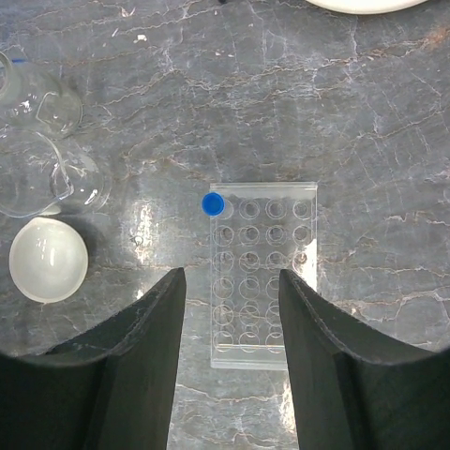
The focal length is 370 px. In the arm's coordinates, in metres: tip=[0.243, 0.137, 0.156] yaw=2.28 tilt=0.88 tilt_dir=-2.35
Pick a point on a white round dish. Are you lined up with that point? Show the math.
White round dish: at (49, 253)
Where the gripper would land if it went straight down: (252, 253)
Offset right in the image ≈ -0.160 m
Offset up in the image ≈ 0.002 m
Image right, in the arm's axes = (cos(yaw), sin(yaw)) = (cos(2.28), sin(2.28)) = (-0.651, 0.759)
Image up, in the arm's axes = (-sin(yaw), cos(yaw)) = (-0.759, -0.651)
Move = offset right * image right + offset up * image up = -0.160 * (-0.651, 0.759) + 0.002 * (-0.759, -0.651) = (0.103, -0.123) m
New position = tip + move = (0.243, 0.137) + (0.103, -0.123) = (0.346, 0.014) m
Length of the move = sqrt(0.103^2 + (-0.123)^2) = 0.160 m
Lined up (within 0.02 m)? 0.160 >= 0.02, so no
